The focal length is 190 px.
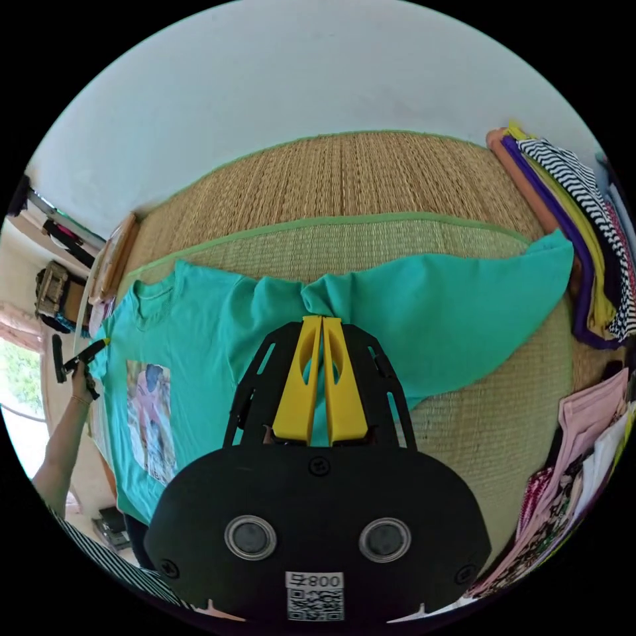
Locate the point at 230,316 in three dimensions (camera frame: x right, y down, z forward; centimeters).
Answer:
(-16.8, -1.3, 32.6)

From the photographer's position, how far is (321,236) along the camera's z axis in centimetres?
36.0

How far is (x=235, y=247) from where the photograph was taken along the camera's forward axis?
0.418m

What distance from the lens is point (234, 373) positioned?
32.2cm

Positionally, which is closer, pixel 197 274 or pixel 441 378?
pixel 441 378

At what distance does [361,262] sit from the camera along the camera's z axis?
330 millimetres

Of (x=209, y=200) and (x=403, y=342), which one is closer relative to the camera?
(x=403, y=342)

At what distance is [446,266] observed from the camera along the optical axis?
0.888ft

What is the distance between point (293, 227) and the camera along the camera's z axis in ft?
1.258

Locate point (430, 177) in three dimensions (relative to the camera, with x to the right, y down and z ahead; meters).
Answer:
(0.285, -0.370, 0.334)

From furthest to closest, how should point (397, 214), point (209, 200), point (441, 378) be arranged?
point (209, 200)
point (397, 214)
point (441, 378)

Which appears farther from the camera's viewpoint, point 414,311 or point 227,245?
point 227,245

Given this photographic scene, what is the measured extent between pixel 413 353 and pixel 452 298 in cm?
11.8

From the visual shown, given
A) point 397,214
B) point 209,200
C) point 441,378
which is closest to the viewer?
point 441,378

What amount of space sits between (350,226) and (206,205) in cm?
54.5

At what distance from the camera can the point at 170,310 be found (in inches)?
16.86

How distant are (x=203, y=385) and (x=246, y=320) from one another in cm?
19.4

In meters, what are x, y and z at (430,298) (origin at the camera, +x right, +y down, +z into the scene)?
(0.176, -0.039, 0.263)

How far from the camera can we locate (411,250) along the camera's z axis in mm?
303

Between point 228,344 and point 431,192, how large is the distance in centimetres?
55.8

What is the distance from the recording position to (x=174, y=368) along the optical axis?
15.22 inches

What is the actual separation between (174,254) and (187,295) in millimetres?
233

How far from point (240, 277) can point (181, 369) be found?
0.908 feet
